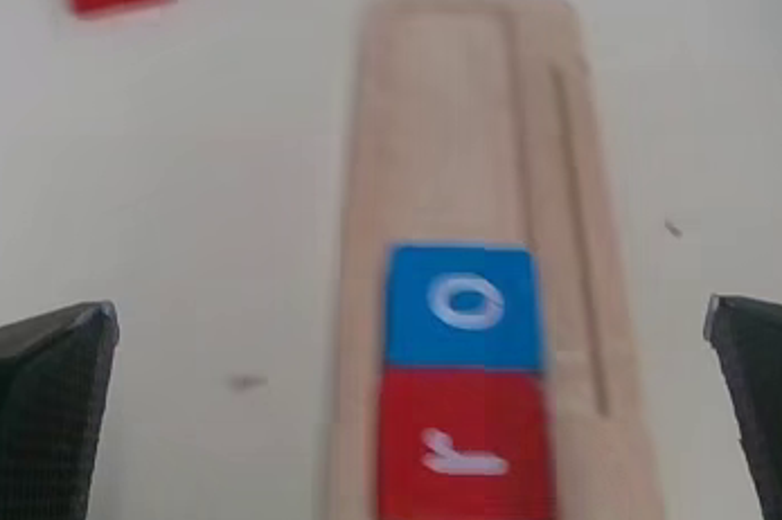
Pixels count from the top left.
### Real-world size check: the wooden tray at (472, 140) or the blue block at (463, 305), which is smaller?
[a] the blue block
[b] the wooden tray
a

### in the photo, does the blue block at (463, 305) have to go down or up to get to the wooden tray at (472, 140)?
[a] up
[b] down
a

